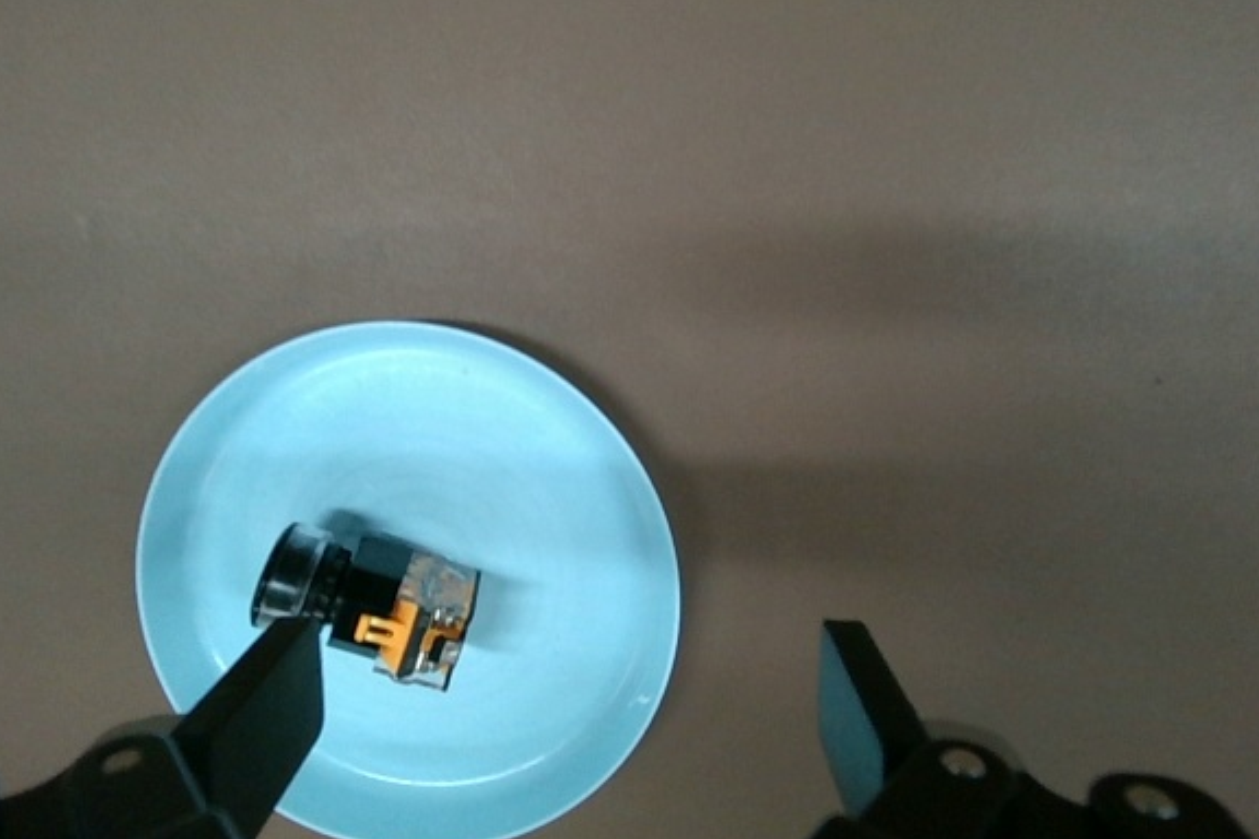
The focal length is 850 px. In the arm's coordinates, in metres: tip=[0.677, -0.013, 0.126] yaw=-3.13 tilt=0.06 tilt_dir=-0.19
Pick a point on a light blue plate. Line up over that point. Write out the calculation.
Light blue plate: pixel (429, 433)
Spot straight below the gripper: (614, 503)
Gap right in the picture ≈ -0.063 m
Gap up in the picture ≈ 0.024 m
Picture right, in the arm's axes = (cos(yaw), sin(yaw)) = (cos(-3.13), sin(-3.13)) = (-1.000, -0.012)
Picture up, in the arm's axes = (-sin(yaw), cos(yaw)) = (0.012, -1.000)
Move = gap right · picture right + gap up · picture up = -0.063 · (-1.000, -0.012) + 0.024 · (0.012, -1.000) = (0.063, -0.023) m
Goal = tip + move = (0.677, -0.013) + (0.063, -0.023) = (0.740, -0.036) m
Distance to move = √(0.063² + (-0.023)²) = 0.067 m
Lined up to begin with (within 0.02 m)? 0.067 ≥ 0.02, so no
